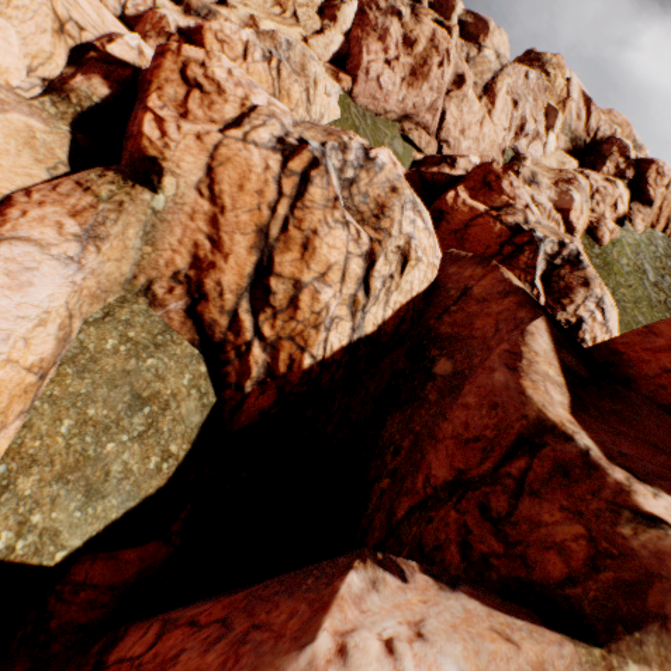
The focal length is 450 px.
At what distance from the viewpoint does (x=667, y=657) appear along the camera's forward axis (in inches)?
249

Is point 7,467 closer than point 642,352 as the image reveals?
Yes

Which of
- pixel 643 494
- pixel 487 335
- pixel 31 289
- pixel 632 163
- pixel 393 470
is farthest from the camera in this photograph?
pixel 632 163

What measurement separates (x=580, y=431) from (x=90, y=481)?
11347 millimetres

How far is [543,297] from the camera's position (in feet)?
63.8

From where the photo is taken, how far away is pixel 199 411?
13.1m

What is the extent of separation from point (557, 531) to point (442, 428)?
4471mm

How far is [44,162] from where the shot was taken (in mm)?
12929

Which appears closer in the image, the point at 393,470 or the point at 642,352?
the point at 393,470

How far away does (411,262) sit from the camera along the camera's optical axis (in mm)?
16244

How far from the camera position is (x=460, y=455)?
11.3 meters

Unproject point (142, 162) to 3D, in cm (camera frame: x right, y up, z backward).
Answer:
(-540, 495, -1311)

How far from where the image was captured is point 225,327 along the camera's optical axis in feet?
44.7

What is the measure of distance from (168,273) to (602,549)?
12.3 meters

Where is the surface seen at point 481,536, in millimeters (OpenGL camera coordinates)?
(2982, -4037, -9064)

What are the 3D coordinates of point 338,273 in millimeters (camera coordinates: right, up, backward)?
(131, 1996, -14175)

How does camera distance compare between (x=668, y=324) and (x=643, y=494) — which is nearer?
(x=643, y=494)

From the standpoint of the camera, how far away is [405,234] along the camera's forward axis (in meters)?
15.7

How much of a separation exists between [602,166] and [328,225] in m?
40.3

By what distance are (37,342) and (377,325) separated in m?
9.65

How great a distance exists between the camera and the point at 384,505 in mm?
12482

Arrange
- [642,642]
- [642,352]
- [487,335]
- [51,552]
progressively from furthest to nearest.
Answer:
[642,352] > [487,335] > [51,552] > [642,642]

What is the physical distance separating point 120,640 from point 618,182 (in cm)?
4828
